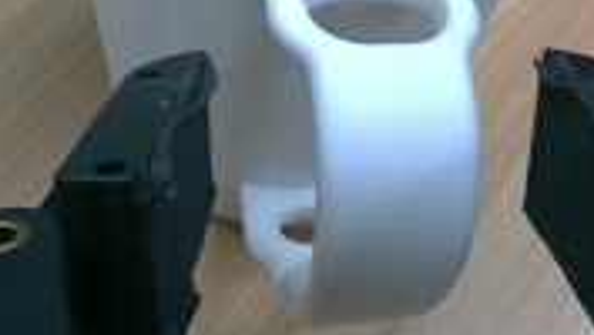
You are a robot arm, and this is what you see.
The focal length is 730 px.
1. depth from camera for the surface at <397, 299>
about 3.8 in
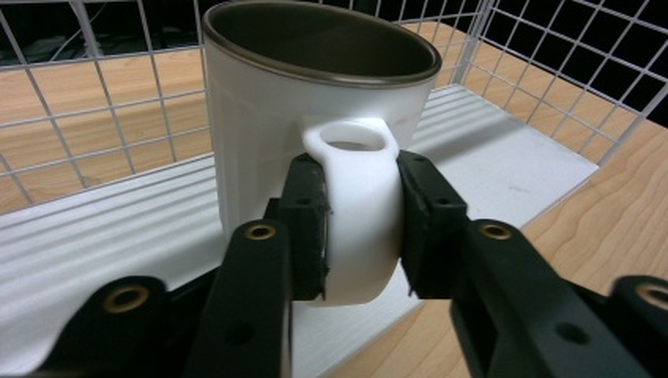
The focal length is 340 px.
2. depth from camera for the surface at <292, 109>
about 3.8 in
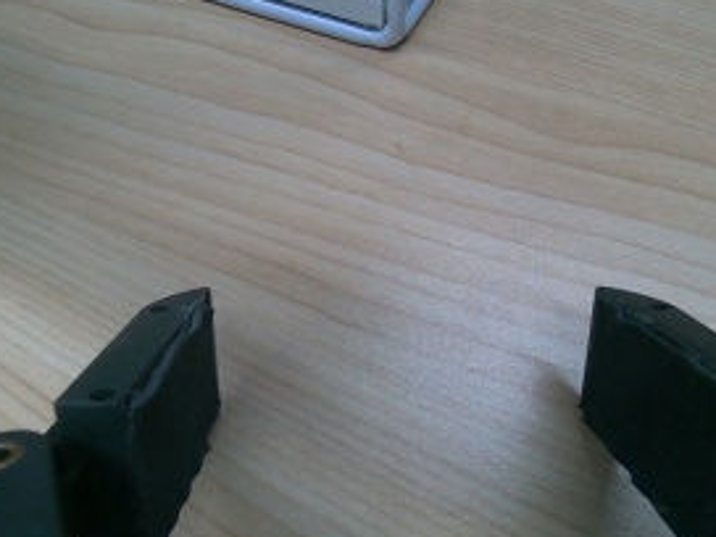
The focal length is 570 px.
3. depth from camera for the surface at <38, 164>
about 6.1 in
